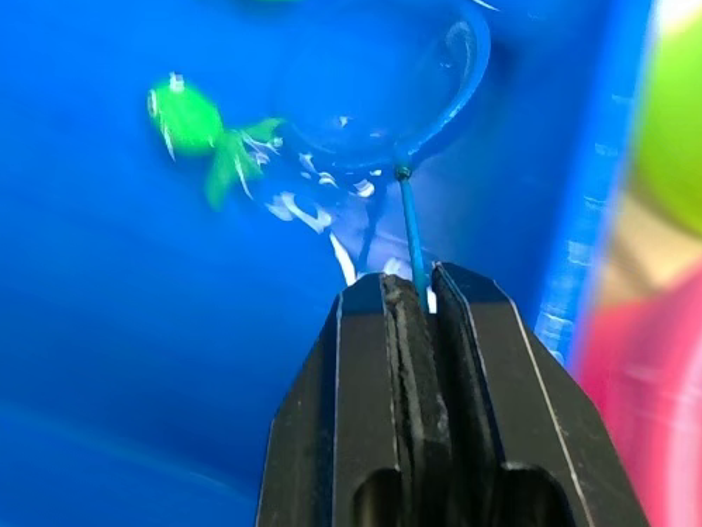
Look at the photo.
camera to the surface at (52,146) distance pls
Answer in centimeters. Tell me briefly. The surface at (52,146) is at a depth of 16.4 cm.
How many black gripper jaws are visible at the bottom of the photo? Two
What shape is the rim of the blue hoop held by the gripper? Round
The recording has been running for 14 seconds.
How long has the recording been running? 14 seconds
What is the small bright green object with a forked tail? It is a toy fish.
